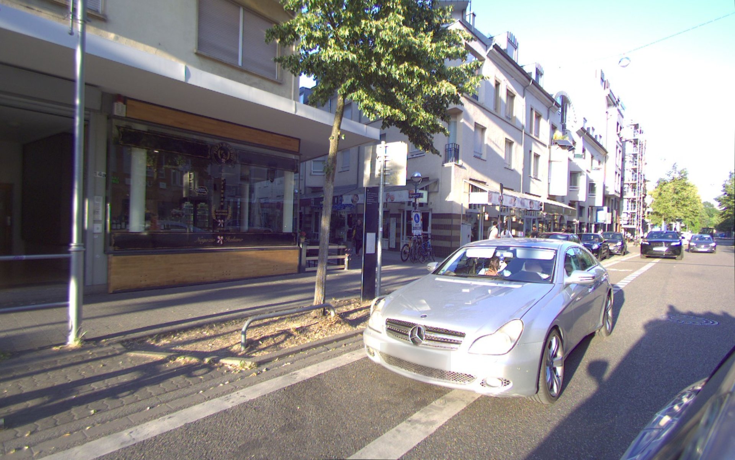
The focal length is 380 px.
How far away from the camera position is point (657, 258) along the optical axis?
20.8m

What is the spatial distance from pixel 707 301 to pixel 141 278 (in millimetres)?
11632

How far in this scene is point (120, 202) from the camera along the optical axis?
636 inches

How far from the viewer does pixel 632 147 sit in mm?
54408

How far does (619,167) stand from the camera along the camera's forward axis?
45143 mm

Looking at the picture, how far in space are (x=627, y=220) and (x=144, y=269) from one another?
63.2 m

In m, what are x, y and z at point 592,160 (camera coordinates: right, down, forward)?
(23.35, -6.32, 38.59)

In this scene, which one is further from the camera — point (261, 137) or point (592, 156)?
point (592, 156)

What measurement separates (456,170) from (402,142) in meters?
11.3

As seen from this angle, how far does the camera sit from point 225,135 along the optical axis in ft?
29.1

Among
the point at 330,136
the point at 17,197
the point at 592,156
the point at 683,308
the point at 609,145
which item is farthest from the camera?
the point at 609,145

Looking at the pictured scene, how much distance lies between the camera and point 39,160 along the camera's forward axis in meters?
9.62

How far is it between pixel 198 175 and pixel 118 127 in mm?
9569

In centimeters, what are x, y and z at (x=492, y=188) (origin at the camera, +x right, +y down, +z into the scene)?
(605, -168, 1764)

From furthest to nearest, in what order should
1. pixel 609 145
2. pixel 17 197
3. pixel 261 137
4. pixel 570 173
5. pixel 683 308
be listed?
pixel 609 145 → pixel 570 173 → pixel 17 197 → pixel 261 137 → pixel 683 308

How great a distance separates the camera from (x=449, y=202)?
1754 centimetres

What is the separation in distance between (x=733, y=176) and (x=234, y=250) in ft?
263

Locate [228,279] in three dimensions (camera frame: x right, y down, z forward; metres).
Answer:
(-3.15, 1.23, 8.95)

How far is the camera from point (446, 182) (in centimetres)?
1763

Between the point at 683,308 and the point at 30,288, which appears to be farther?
the point at 683,308

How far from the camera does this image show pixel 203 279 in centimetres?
851

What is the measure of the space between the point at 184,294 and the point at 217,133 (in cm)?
361
